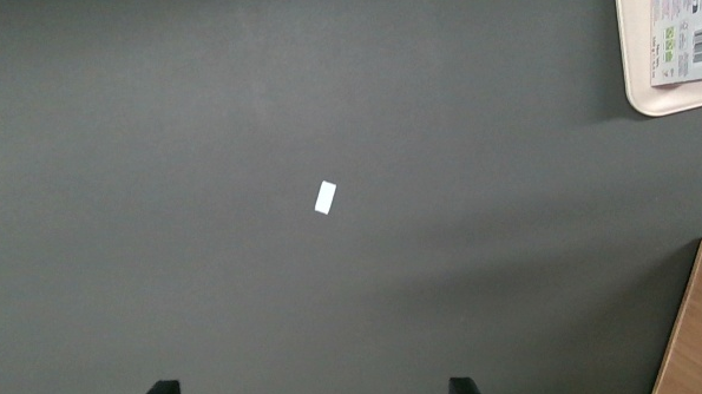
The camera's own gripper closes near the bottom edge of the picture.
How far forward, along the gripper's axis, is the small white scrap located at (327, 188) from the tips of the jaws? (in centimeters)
40.8 centimeters.
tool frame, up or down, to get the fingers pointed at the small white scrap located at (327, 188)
Up.
